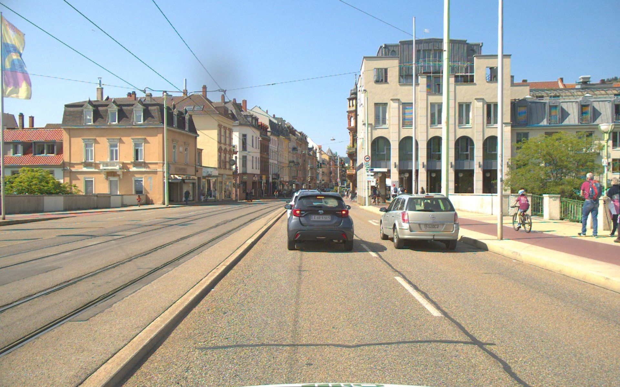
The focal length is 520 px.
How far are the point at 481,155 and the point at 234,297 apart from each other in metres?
49.6

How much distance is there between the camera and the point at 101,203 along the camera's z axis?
150ft

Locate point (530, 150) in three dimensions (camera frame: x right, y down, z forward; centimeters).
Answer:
(1926, -338, 4661)

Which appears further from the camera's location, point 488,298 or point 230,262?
point 230,262

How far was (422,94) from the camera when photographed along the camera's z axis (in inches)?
2110

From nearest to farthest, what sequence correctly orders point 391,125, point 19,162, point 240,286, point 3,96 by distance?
point 240,286 → point 3,96 → point 391,125 → point 19,162

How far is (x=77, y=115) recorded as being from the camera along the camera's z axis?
5711cm

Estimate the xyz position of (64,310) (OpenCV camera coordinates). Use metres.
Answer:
(-3.07, 1.40, 6.39)

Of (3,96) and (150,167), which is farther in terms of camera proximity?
(150,167)

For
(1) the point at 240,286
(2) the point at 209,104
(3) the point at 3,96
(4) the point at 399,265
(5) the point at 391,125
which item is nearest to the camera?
(1) the point at 240,286

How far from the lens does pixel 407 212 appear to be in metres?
13.5

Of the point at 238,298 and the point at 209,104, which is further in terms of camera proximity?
the point at 209,104

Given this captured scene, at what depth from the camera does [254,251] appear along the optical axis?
1327cm

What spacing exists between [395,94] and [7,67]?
36449 millimetres

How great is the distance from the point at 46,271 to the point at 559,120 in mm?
54215

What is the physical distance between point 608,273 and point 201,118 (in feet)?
233

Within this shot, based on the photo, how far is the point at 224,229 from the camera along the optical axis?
20.0 metres

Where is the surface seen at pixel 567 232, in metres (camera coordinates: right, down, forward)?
(8.11, 1.28, 16.73)

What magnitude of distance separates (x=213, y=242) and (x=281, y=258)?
3.45 metres

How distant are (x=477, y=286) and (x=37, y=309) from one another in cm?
645

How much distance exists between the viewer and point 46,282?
27.3 ft

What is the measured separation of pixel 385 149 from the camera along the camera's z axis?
54.0 m

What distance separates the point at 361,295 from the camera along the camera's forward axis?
7.70 meters
